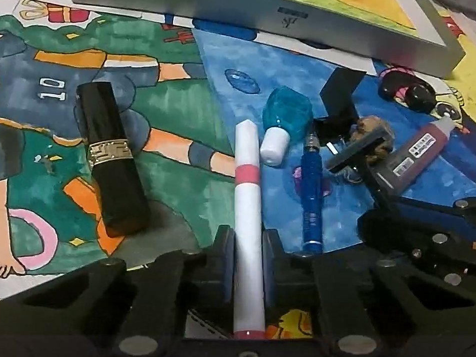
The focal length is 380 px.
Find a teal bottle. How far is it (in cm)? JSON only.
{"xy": [287, 118], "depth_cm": 22.5}
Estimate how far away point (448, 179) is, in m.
0.243
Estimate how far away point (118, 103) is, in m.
0.202
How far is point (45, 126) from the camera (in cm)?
17.5
